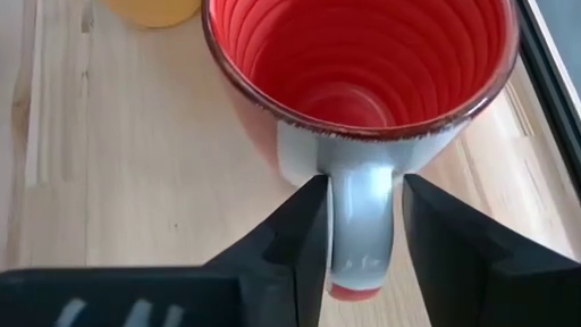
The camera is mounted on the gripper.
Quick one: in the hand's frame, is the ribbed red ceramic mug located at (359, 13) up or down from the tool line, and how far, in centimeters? 4.6 cm up.
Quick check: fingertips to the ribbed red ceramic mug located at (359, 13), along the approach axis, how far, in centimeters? 7.0 cm.
